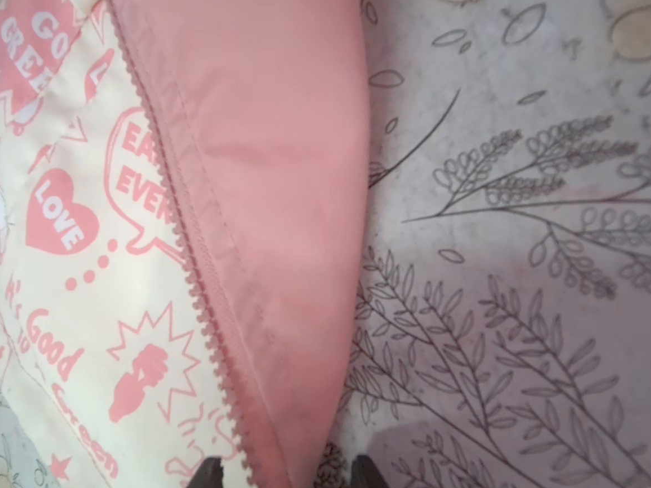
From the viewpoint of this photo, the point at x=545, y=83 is 9 cm away.
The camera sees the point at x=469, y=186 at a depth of 9 cm.
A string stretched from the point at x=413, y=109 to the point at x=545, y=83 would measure 3 cm.
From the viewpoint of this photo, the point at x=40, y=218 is 13 cm away.
